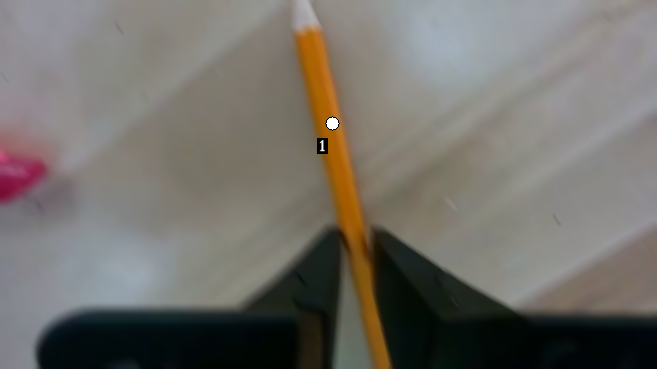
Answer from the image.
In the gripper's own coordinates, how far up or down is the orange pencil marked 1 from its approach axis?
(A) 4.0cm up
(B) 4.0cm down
(A) 4.0cm up
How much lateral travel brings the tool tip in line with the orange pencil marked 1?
1.0cm left.
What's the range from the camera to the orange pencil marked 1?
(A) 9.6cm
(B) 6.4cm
(A) 9.6cm
